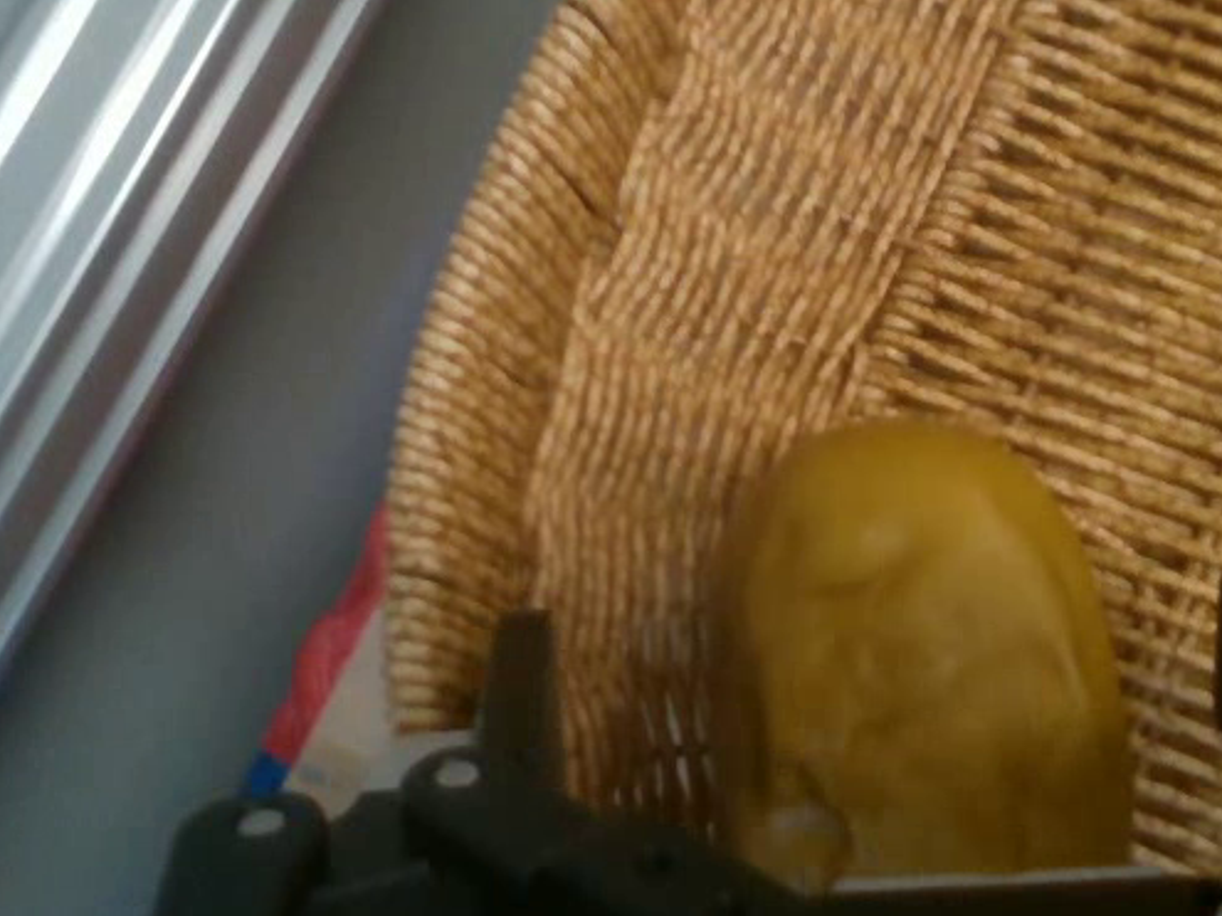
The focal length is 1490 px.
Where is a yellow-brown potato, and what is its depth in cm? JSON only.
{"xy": [917, 707], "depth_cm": 17.8}
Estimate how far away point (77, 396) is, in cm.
40.0
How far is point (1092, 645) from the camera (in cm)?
18.2
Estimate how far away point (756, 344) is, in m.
0.238
